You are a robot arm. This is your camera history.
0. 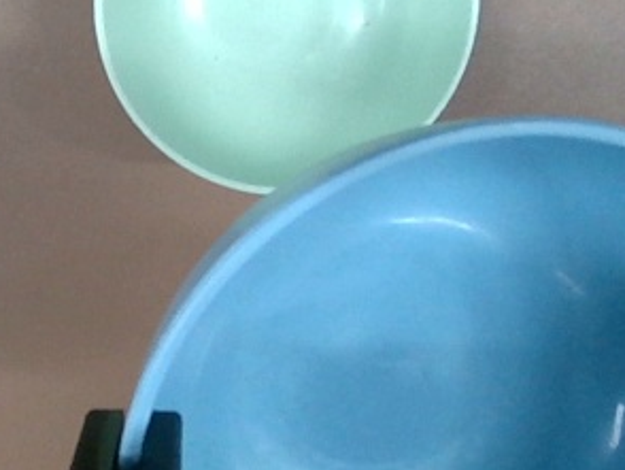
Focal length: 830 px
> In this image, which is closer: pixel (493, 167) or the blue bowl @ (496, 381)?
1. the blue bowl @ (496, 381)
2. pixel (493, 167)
2
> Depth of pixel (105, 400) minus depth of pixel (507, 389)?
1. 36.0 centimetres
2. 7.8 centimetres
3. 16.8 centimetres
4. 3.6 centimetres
3
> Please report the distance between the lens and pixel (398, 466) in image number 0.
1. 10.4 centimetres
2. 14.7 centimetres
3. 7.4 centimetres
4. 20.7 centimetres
4
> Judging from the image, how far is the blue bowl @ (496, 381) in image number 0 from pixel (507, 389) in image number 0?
0.3 centimetres
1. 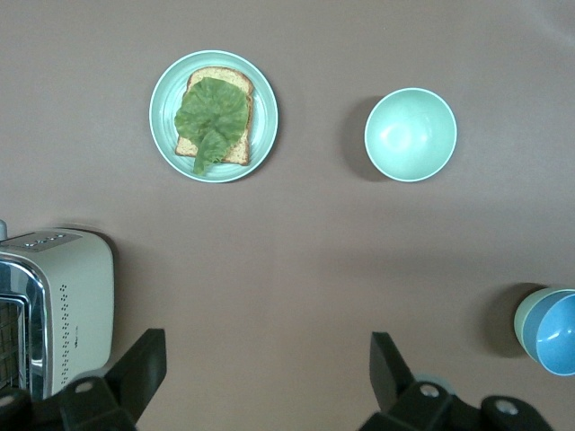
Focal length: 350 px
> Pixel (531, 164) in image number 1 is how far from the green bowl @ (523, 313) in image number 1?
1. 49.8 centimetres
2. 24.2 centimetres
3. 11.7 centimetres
2
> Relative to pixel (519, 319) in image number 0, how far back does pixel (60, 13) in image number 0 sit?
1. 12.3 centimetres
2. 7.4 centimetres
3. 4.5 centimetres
1
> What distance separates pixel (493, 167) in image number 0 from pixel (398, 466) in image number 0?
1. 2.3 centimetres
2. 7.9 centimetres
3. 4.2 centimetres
2
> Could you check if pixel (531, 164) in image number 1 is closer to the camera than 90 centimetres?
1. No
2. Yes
2
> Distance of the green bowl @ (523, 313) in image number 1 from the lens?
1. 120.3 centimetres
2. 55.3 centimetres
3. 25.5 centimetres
2
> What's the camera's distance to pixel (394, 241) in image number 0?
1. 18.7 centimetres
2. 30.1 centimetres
1
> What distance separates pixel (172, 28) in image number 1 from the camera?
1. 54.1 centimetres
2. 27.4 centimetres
1
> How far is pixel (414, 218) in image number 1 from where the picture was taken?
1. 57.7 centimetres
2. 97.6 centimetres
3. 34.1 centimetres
1
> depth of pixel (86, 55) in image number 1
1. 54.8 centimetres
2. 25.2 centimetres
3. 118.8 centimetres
1
